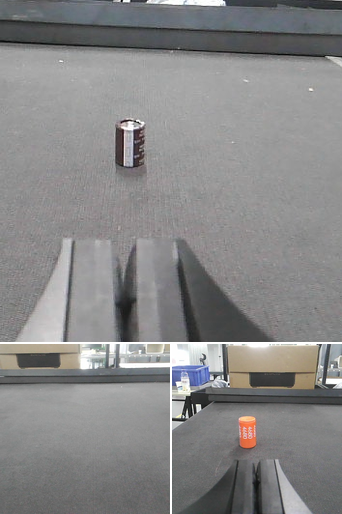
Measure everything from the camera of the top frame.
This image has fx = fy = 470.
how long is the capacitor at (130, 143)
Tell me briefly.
around 4.9 centimeters

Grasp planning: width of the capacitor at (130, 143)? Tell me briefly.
Something like 2.9 centimeters.

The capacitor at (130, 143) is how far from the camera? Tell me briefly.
47.2 centimeters, roughly.

